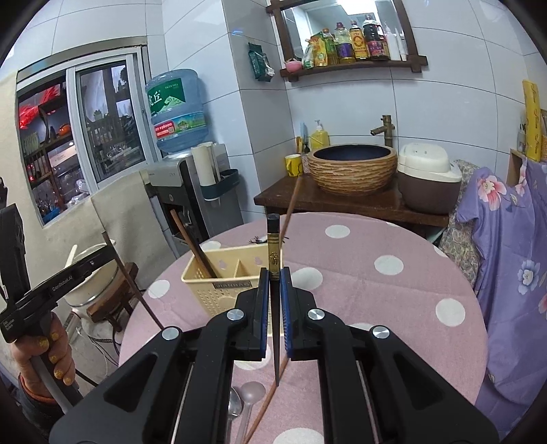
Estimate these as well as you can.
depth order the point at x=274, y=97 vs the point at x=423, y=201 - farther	the point at x=274, y=97
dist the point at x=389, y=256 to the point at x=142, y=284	117.5 cm
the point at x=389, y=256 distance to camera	44.1 cm
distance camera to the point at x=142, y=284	97.5 cm
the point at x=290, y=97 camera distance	105.6 cm
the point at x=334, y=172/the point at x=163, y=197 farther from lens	the point at x=163, y=197
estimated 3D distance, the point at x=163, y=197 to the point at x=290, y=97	88.5 cm
